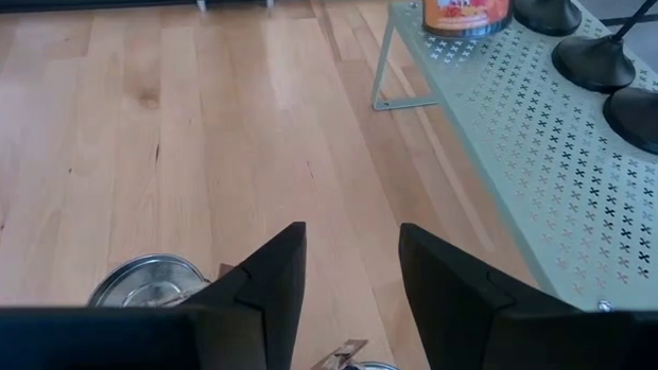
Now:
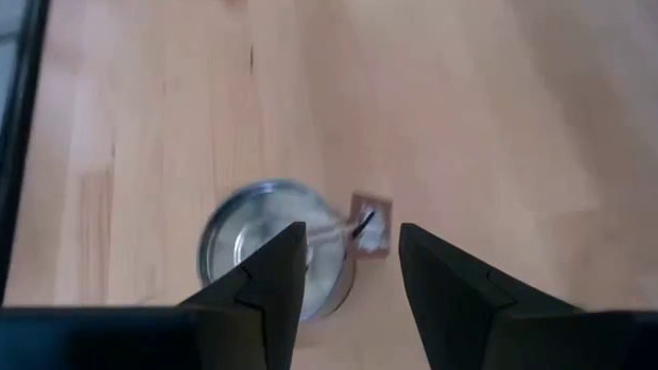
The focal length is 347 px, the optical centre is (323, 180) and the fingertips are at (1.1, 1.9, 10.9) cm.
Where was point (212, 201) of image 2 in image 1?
[104, 273]
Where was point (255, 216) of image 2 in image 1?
[141, 282]
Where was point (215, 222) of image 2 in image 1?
[102, 289]
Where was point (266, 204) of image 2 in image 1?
[152, 271]
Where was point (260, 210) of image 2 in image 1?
[146, 277]
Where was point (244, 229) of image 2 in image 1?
[131, 293]
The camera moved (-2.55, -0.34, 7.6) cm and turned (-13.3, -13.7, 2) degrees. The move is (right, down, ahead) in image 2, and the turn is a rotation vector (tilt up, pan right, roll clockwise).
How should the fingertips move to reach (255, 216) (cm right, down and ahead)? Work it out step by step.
Match in image 1: (141, 282)
Lens distortion: small, but the point shifts too little to triangulate reliably
Depth ≈ 18.5 cm
Right of the camera = (x - centre x) × depth / focal length = (255 - 323) × 18.5 / 347 = -3.6 cm
Down from the camera = (y - centre y) × depth / focal length = (216 - 180) × 18.5 / 347 = 1.9 cm
From the fingertips = (right, down, depth) - fingertips = (-3.6, 1.9, 18.5) - (1.1, 1.9, 10.9) = (-4.7, 0.0, 7.6) cm
Between the fingers? no
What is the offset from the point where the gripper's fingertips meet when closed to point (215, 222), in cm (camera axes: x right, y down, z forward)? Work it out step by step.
Match in image 1: (102, 289)
Lens distortion: small, but the point shifts too little to triangulate reliably
Depth ≈ 18.5 cm
Right of the camera = (x - centre x) × depth / focal length = (215 - 323) × 18.5 / 347 = -5.8 cm
Down from the camera = (y - centre y) × depth / focal length = (222 - 180) × 18.5 / 347 = 2.2 cm
From the fingertips = (right, down, depth) - fingertips = (-5.8, 2.2, 18.5) - (1.1, 1.9, 10.9) = (-6.9, 0.3, 7.6) cm
Between the fingers? no
